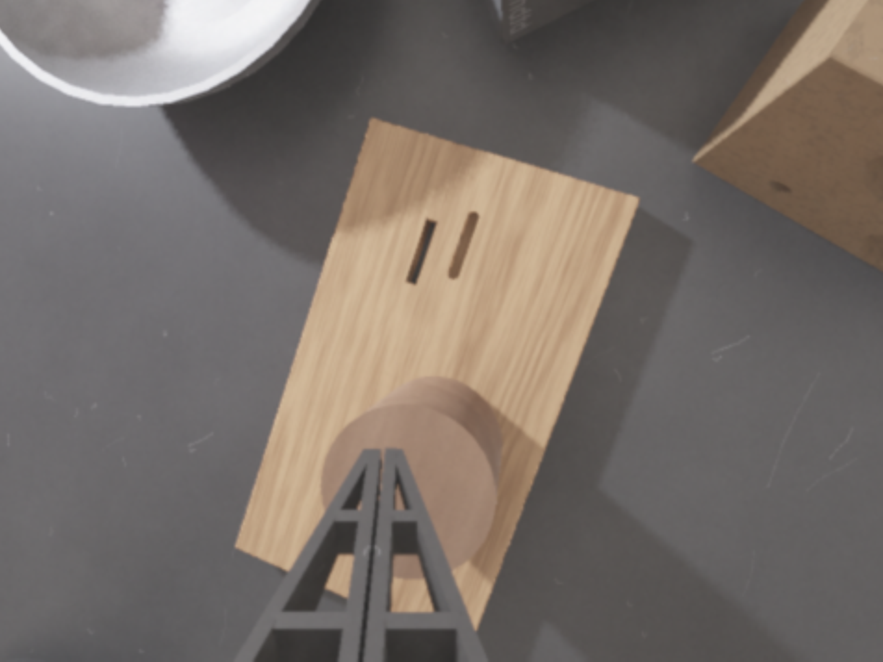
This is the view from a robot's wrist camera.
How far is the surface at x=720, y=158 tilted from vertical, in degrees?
approximately 0 degrees
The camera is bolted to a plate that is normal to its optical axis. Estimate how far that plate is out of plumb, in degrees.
approximately 81 degrees
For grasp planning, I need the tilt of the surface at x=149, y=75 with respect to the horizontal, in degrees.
approximately 44 degrees
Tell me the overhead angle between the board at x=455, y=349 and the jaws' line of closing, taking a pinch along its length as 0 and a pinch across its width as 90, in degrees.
approximately 71 degrees
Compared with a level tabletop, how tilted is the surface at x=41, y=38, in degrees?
approximately 61 degrees
